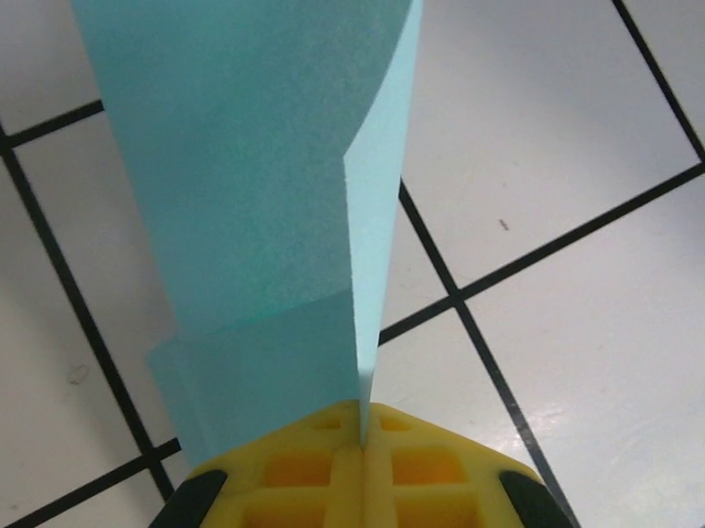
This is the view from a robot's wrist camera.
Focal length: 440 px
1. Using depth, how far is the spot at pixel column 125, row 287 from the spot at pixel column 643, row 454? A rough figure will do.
17cm.
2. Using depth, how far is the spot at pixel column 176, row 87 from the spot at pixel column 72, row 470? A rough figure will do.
11cm.
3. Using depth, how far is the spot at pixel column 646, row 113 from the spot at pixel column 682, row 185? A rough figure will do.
3cm.
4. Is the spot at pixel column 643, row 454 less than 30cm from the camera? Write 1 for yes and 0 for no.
1
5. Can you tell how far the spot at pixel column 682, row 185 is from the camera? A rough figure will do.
14cm.
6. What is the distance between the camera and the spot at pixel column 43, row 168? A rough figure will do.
13cm.
